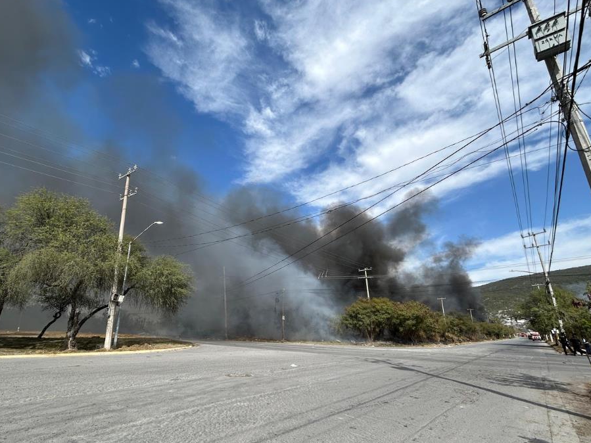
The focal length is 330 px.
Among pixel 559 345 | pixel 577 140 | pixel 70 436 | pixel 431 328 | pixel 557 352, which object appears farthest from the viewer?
pixel 431 328

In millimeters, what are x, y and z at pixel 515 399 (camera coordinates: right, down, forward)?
(4991, 4118, 7833)

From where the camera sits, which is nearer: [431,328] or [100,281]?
[100,281]

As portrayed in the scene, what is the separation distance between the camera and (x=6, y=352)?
15216 millimetres

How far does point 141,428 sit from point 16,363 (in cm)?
1006

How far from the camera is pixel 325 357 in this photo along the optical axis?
17.6m

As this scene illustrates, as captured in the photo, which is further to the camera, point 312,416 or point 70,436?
point 312,416

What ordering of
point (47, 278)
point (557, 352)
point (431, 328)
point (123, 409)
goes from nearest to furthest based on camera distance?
1. point (123, 409)
2. point (47, 278)
3. point (557, 352)
4. point (431, 328)

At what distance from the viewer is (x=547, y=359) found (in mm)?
21340

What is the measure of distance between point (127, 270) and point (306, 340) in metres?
38.8

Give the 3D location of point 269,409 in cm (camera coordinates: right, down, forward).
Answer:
(-48, 327, 558)

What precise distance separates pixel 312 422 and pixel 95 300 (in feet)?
79.1

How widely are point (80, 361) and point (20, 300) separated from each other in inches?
485

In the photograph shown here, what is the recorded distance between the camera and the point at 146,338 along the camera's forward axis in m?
33.3

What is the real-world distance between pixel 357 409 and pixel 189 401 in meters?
3.09

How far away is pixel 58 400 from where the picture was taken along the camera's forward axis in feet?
17.5

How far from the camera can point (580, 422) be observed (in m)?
6.24

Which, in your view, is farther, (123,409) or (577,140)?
(577,140)

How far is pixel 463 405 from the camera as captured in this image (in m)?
6.89

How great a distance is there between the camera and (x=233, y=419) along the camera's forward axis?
4867mm

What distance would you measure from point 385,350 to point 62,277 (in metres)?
23.8

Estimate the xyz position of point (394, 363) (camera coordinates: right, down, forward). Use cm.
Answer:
(433, 643, 1498)

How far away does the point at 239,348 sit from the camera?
85.4 ft
